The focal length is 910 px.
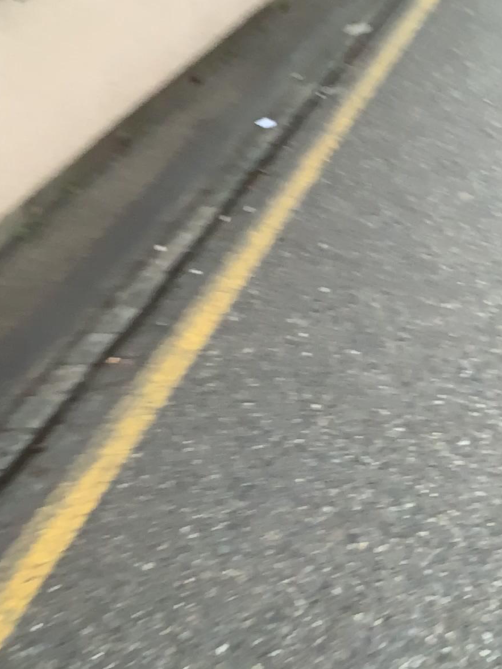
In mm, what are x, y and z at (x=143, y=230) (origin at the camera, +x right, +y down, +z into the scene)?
(-403, -390, 3406)

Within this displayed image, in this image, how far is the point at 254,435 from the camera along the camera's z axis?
87.5 inches

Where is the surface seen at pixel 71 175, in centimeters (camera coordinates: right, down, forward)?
(-78, -69, 392)

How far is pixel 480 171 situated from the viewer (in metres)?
3.27

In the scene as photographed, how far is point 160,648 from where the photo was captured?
1717 mm

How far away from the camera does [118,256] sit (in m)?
3.25

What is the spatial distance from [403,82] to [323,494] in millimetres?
2917

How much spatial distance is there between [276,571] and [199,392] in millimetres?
719

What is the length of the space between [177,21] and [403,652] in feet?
12.6

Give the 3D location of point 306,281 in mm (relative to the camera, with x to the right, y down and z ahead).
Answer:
(172, -165, 2857)

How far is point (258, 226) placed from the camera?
10.9 ft

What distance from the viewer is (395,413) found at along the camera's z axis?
85.5 inches

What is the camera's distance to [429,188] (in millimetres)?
3254

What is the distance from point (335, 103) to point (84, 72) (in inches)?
47.8

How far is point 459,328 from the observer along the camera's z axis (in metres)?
2.43

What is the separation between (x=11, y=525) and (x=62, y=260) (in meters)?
1.35

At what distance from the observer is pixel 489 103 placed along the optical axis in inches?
152
